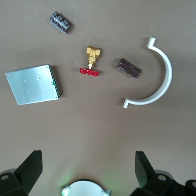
**Question:** How far apart are the jaw tips and the dark brown capacitor seen at (128,68), in centimeters?
**Answer:** around 30.3 cm

